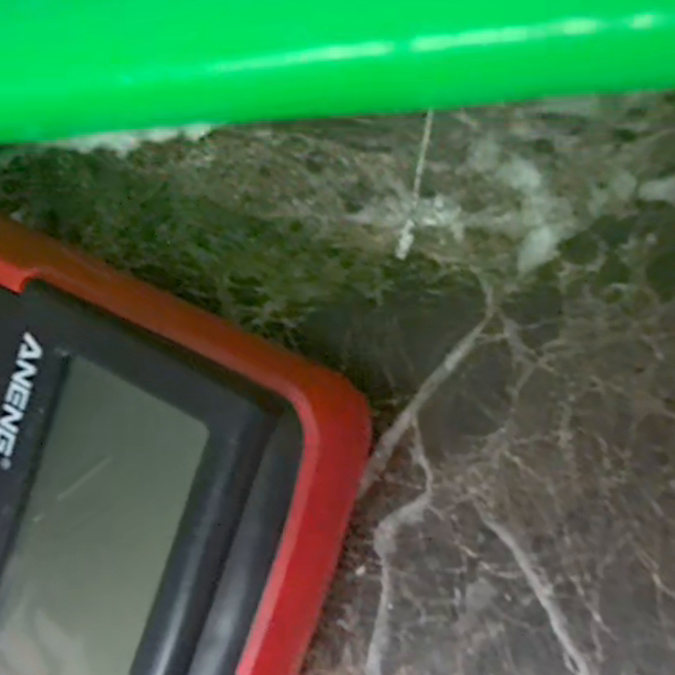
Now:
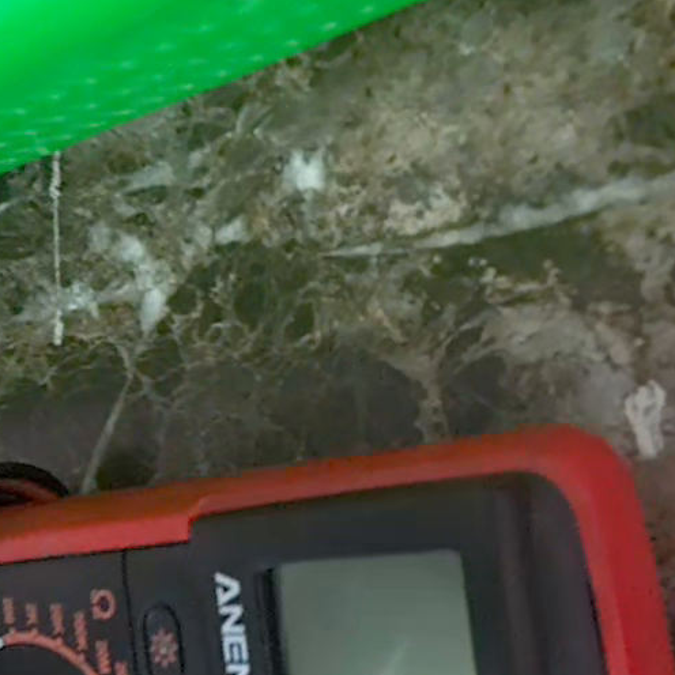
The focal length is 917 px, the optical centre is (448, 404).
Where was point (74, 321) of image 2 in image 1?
[428, 238]
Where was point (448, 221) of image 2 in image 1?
out of view
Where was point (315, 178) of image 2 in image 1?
out of view
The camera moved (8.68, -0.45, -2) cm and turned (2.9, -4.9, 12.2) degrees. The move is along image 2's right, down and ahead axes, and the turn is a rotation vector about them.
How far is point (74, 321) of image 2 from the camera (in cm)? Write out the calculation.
Same point in image 1: (428, 238)
Lens distortion: small, but non-square pixels can throw off triangulation
Estimated depth: about 19.8 cm
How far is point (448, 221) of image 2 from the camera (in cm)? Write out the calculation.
Same point in image 1: out of view, so can't triangulate
Estimated depth: about 16.2 cm
